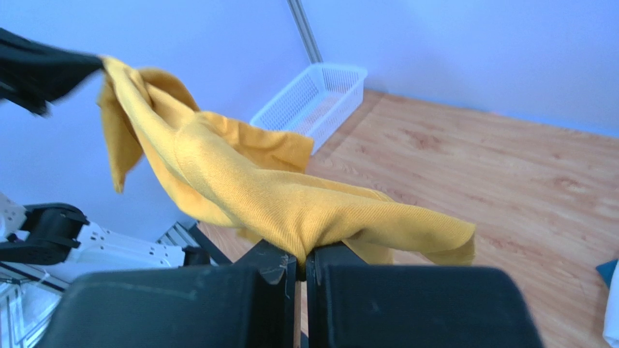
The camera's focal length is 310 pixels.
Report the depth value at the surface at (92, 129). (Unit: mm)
752 mm
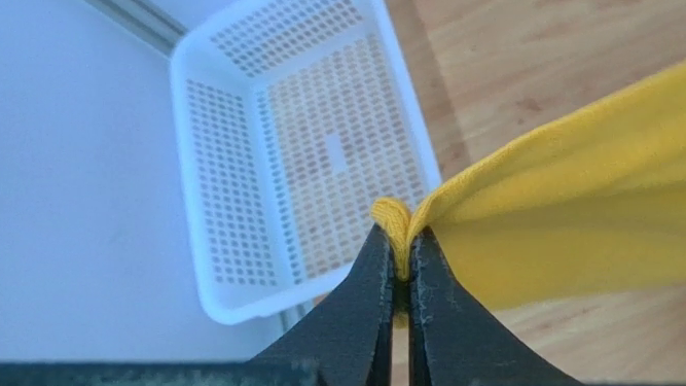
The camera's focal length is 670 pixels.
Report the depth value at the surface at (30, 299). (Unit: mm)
526 mm
